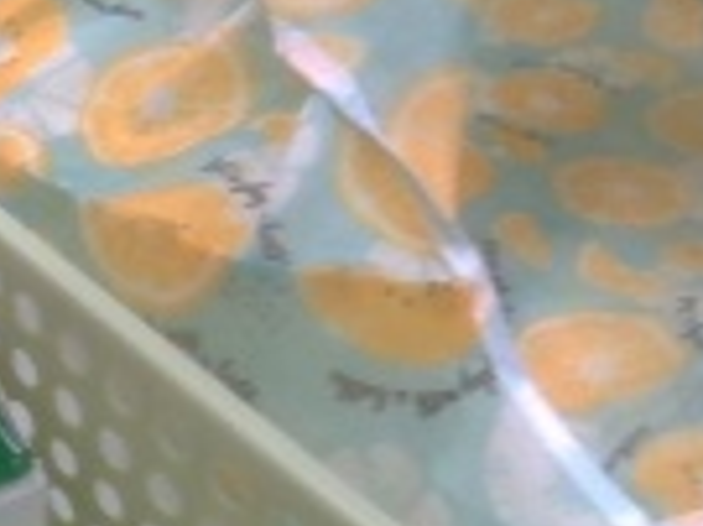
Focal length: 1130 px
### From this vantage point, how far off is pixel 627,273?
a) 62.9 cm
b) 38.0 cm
b

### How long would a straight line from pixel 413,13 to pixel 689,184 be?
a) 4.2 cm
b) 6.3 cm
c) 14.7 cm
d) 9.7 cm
c

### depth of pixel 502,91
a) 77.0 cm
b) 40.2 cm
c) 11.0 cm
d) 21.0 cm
b

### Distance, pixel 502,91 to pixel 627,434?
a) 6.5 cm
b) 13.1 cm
b

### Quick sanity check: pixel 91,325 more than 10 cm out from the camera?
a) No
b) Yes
b

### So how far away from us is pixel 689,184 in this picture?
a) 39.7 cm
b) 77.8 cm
a

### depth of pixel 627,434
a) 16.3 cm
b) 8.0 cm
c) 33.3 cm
c

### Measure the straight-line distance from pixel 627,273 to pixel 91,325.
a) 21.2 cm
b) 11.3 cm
a

